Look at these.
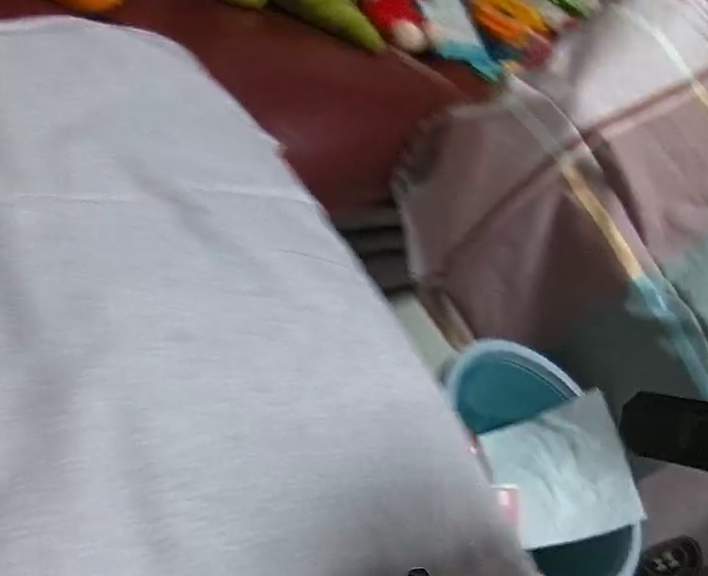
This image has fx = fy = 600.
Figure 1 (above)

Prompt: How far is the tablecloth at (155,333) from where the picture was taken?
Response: 0.254 meters

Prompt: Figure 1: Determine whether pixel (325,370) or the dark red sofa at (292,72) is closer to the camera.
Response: pixel (325,370)

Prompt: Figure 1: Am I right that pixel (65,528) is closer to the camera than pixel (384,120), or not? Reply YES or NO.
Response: YES

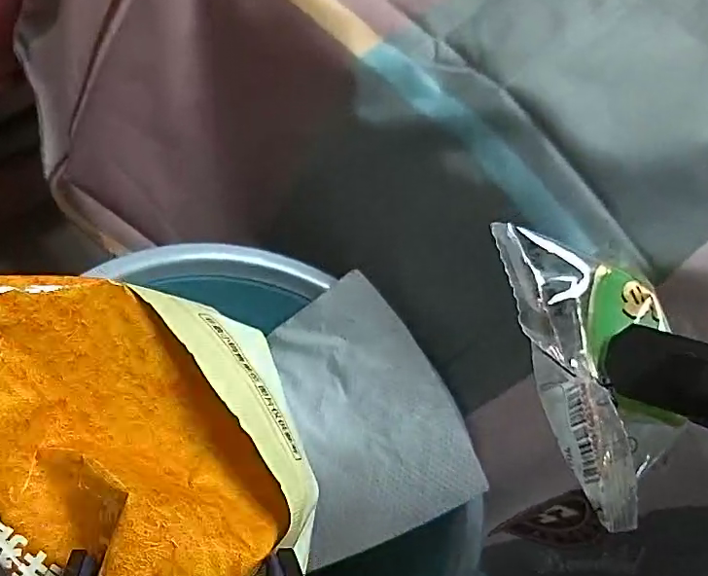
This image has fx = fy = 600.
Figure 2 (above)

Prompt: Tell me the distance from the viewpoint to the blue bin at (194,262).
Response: 0.284 meters

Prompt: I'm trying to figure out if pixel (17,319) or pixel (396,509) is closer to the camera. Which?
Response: pixel (17,319)

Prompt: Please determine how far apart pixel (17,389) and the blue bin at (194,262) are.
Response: 0.186 meters

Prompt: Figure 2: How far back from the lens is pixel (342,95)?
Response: 0.265 meters

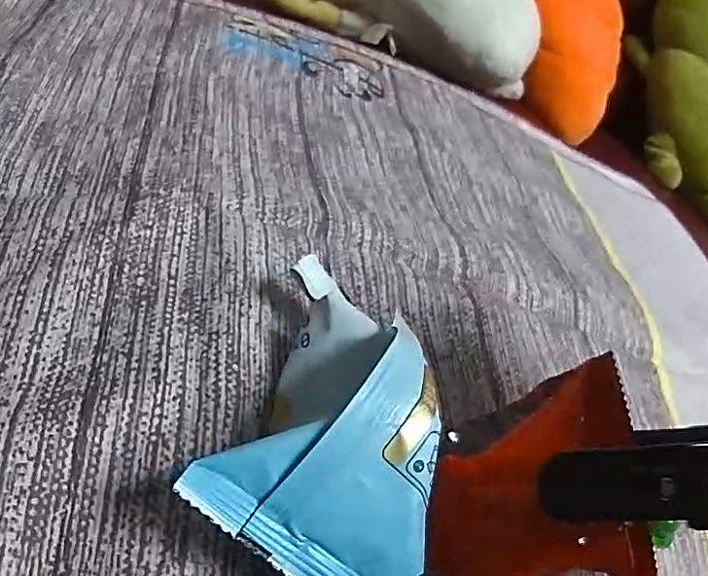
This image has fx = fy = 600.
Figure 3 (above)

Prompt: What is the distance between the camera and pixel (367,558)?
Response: 0.128 meters

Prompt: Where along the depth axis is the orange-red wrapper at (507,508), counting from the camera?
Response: 0.164 meters

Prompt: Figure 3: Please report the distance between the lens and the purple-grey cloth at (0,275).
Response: 0.177 meters

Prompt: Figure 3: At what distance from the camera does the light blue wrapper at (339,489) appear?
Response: 0.128 meters

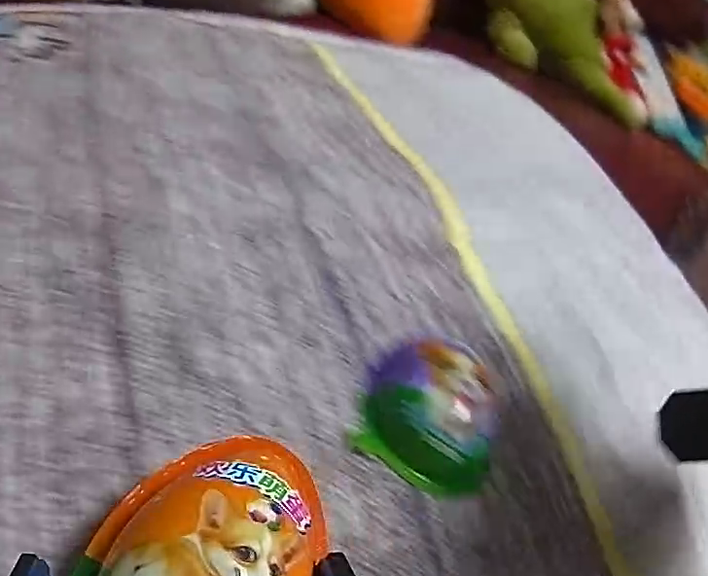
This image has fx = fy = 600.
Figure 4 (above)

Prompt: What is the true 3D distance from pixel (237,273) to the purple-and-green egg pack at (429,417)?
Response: 0.087 meters

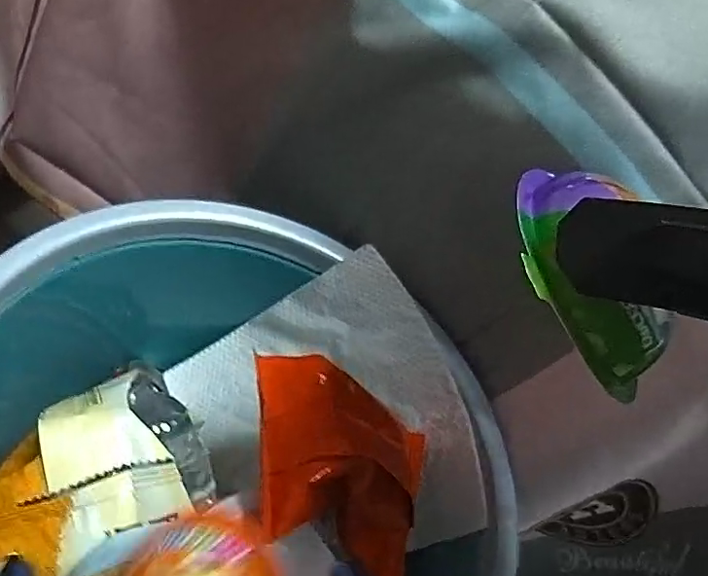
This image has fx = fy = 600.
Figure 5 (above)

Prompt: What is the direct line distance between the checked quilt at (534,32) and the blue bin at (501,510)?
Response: 0.176 meters

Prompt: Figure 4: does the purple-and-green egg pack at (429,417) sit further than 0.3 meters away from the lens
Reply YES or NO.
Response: NO

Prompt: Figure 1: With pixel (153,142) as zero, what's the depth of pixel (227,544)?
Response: -0.159 meters

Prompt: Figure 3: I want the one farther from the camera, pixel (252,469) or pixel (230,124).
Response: pixel (230,124)

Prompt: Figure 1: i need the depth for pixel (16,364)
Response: 0.210 meters

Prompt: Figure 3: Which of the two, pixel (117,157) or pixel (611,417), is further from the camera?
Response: pixel (117,157)

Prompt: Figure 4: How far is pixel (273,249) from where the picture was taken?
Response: 0.234 meters

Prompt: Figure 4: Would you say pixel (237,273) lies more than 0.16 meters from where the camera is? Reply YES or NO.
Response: YES

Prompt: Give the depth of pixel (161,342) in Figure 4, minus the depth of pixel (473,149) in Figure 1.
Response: -0.451 meters

